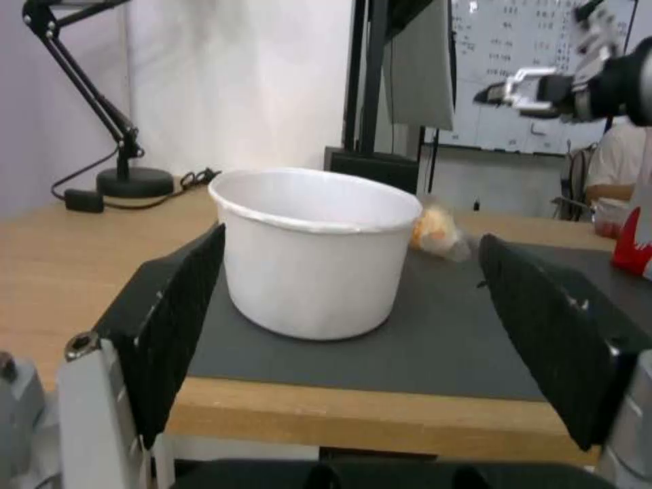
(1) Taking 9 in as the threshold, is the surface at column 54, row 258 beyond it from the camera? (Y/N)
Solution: Y
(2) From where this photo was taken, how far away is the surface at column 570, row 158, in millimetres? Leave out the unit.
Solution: 2115
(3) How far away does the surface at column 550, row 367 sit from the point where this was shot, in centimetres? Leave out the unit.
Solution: 9.1
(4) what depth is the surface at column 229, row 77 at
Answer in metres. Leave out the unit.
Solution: 0.797
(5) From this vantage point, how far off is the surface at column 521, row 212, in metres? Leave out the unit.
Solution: 3.180
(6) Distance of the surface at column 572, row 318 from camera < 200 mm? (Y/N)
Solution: Y
